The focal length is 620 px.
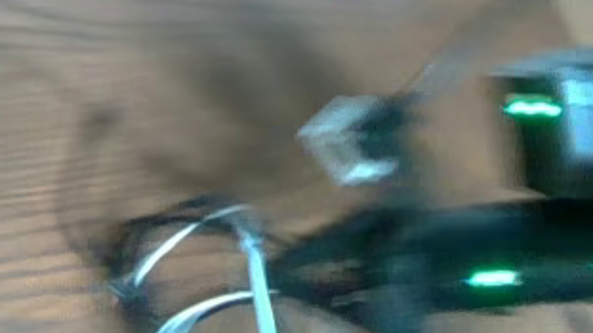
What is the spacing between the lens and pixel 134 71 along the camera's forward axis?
48.9 cm

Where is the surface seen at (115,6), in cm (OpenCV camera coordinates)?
(-14.8, -13.1, 49.9)

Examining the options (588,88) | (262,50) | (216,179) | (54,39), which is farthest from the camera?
(262,50)

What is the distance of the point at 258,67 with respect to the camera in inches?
22.20

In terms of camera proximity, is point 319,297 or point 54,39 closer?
point 319,297

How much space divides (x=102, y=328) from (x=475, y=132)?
477 millimetres

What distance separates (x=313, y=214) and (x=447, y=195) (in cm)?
17.9

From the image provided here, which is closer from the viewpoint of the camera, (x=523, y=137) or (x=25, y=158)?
(x=523, y=137)

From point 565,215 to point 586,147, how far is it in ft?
0.13

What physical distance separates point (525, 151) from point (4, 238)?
31.6cm

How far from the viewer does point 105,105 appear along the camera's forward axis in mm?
465

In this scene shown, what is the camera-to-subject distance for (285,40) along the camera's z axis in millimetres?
594

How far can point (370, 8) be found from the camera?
27.00 inches

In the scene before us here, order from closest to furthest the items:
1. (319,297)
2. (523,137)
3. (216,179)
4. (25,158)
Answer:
1. (523,137)
2. (319,297)
3. (25,158)
4. (216,179)

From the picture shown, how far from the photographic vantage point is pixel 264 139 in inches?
21.23

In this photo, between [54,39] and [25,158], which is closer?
[25,158]

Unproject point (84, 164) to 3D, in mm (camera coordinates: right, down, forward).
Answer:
(-152, -1, 439)

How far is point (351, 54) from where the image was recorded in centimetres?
64.1

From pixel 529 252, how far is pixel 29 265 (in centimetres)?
30.1

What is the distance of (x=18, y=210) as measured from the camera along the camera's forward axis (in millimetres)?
403

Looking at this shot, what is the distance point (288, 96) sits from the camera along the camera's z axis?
573mm

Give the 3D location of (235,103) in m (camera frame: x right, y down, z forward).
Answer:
(-0.053, -0.055, 0.536)

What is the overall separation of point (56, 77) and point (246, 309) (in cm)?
22.5
